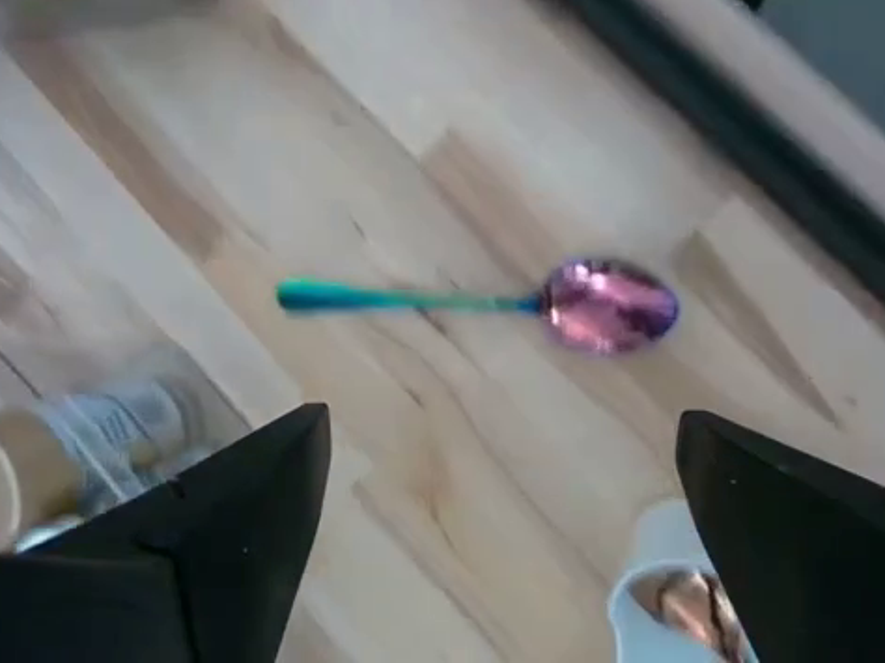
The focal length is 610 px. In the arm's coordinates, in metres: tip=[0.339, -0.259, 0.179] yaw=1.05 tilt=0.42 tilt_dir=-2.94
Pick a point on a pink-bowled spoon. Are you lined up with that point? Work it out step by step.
Pink-bowled spoon: pixel (611, 303)
Where the gripper would land: (585, 352)
Offset right in the image: about 0.013 m
Offset up in the image: about 0.024 m
Image right, in the arm's axes = (cos(yaw), sin(yaw)) = (cos(1.05), sin(1.05)) = (0.498, 0.867)
Image up, in the arm's axes = (-sin(yaw), cos(yaw)) = (-0.867, 0.498)
Move = offset right * image right + offset up * image up = 0.013 * (0.498, 0.867) + 0.024 * (-0.867, 0.498) = (-0.014, 0.023) m
Target = tip + move = (0.339, -0.259) + (-0.014, 0.023) = (0.325, -0.236) m
Distance to move = sqrt((-0.014)^2 + 0.023^2) = 0.027 m
Lined up (within 0.02 m)? 0.027 >= 0.02, so no
